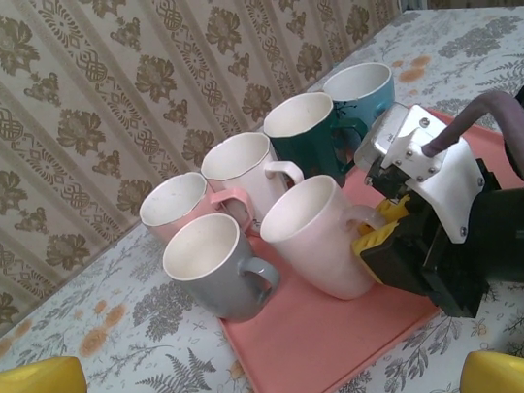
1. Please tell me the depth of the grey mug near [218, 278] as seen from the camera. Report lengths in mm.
334 millimetres.
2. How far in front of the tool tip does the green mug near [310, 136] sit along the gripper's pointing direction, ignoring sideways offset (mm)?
336 millimetres.
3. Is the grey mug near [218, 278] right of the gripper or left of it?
Left.
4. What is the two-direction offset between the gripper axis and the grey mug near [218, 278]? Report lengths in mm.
Left: 43 millimetres / down: 110 millimetres.
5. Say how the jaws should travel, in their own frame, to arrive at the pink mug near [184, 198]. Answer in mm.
Left: 94 millimetres / down: 82 millimetres / forward: 339 millimetres.
